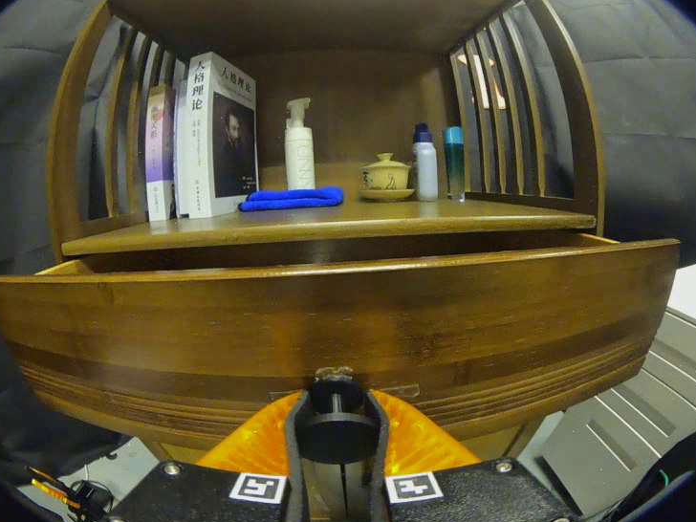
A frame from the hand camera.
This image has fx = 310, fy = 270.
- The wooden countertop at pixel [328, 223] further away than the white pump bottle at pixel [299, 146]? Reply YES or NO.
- NO
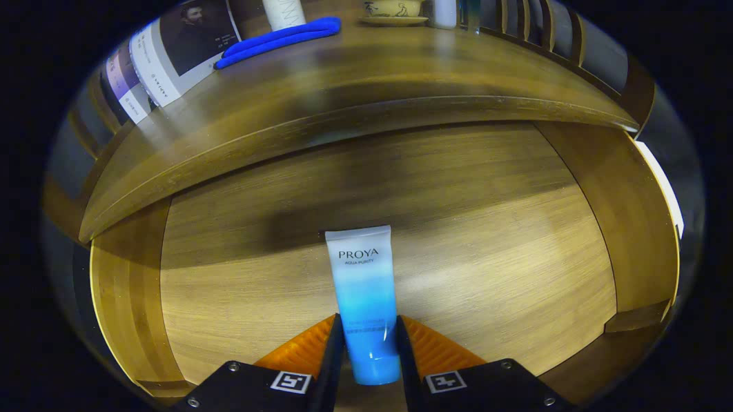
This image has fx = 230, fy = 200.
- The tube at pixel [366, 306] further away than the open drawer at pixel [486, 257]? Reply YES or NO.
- NO
